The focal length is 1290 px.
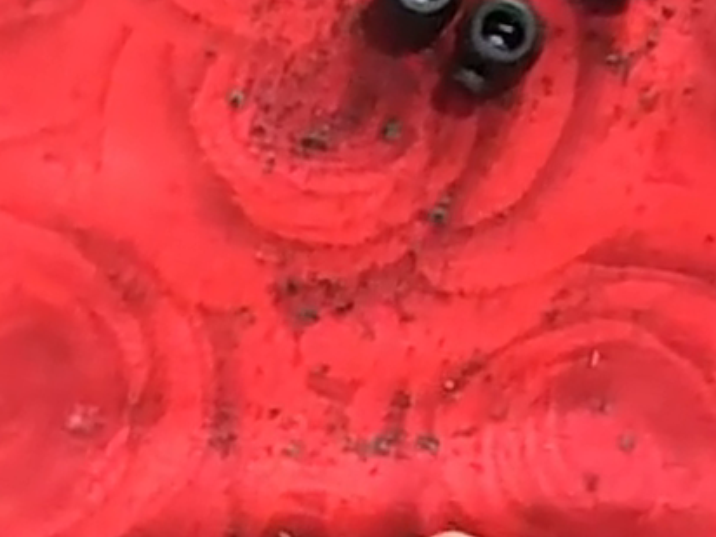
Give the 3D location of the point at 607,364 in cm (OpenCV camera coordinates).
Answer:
(4.6, 1.8, 23.8)

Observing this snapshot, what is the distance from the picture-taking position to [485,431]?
0.769 feet

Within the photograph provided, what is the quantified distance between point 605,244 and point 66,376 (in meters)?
0.100

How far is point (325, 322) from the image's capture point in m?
0.235

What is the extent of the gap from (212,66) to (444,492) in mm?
87

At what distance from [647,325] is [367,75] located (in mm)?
70

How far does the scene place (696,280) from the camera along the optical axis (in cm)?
24.1

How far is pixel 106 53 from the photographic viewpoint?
234 mm

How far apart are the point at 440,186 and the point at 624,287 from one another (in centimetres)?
3.9

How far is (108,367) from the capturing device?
0.759ft

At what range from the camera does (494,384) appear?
23.6cm

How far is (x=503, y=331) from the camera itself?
0.235 meters

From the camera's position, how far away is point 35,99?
0.231m

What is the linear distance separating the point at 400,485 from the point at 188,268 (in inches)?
2.13

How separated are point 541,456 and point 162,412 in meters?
0.068

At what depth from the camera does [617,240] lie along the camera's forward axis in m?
0.238

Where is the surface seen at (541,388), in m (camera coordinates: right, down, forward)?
(0.034, 0.022, 0.236)

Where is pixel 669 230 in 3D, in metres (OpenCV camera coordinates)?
(0.058, -0.007, 0.240)
